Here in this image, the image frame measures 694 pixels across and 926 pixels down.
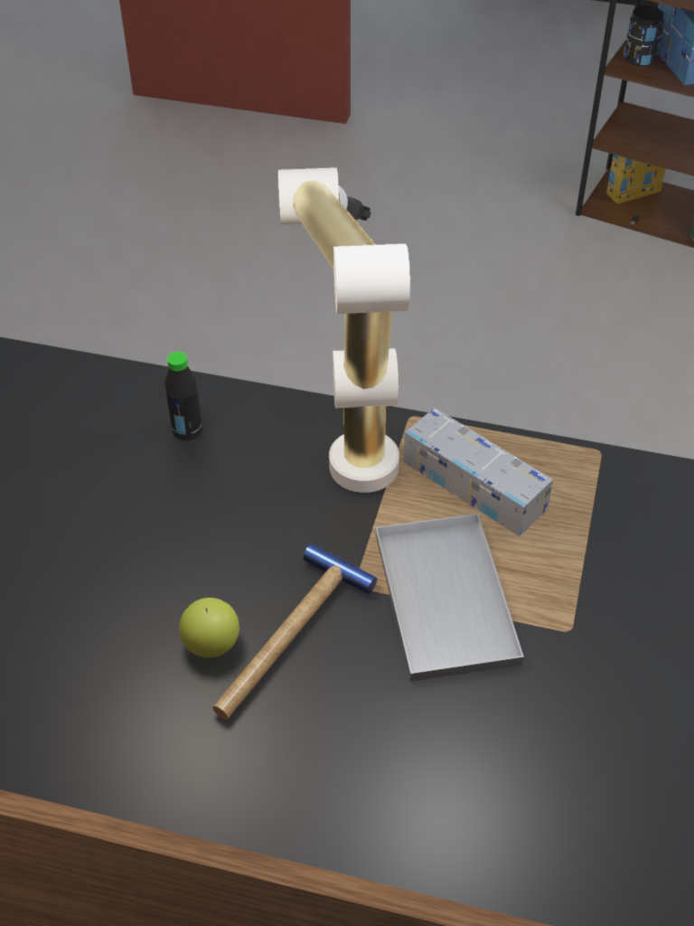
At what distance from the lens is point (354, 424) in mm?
1779

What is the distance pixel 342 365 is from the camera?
171.0 cm

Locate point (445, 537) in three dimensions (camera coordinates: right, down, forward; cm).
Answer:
(14.5, 11.0, 178.9)

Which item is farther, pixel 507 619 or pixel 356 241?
pixel 507 619

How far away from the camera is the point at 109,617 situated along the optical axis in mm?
1699

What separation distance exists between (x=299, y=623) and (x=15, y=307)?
192.2 cm

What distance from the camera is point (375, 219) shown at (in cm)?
354.0

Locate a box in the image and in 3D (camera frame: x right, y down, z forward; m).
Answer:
[477, 471], at (0.194, 0.013, 1.790)

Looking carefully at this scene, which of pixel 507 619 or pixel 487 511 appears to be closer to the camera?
pixel 507 619

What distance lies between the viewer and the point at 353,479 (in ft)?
6.008

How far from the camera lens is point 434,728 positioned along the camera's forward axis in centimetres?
157.7

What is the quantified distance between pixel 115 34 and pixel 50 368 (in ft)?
8.672

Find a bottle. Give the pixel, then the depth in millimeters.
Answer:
(182, 398), 1864 millimeters

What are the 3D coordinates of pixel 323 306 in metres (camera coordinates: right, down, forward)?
(-0.065, -0.425, 3.273)

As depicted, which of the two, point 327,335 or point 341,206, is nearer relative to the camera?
point 341,206

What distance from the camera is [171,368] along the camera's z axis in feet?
6.017

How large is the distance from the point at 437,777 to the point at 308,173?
35.65 inches

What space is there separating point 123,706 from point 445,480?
1.932 ft

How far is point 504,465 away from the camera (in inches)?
70.83
